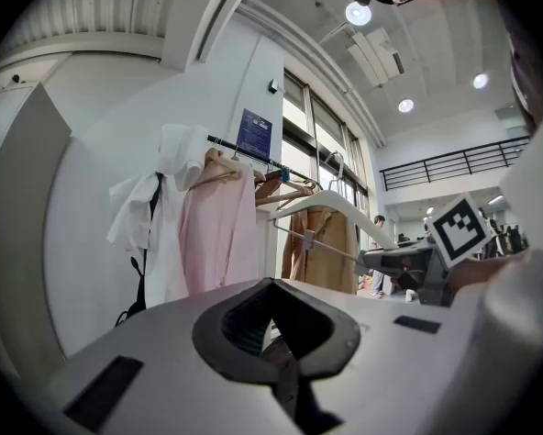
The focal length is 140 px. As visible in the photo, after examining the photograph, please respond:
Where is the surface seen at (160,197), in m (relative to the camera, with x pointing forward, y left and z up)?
(0.404, 0.390, 0.065)

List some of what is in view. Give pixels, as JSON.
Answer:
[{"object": "hanger", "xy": [330, 198]}]

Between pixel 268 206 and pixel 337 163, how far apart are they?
2.175 m

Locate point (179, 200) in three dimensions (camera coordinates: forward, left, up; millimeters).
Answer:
(713, 535, 94)

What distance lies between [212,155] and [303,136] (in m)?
1.875

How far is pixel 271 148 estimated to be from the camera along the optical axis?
1143 millimetres

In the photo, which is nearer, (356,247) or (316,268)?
(356,247)

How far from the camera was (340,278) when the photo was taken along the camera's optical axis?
712 mm

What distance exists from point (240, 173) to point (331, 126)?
3922 millimetres

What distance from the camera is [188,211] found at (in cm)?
57.6

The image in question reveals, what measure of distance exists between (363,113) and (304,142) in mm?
3376

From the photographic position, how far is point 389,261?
169mm

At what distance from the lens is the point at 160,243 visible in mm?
357

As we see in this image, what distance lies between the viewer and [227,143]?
577mm

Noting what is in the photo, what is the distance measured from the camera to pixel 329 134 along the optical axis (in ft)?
9.489

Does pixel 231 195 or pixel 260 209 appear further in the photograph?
pixel 260 209

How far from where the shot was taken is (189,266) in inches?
19.39

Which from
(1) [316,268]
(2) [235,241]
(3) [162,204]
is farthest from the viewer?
(1) [316,268]
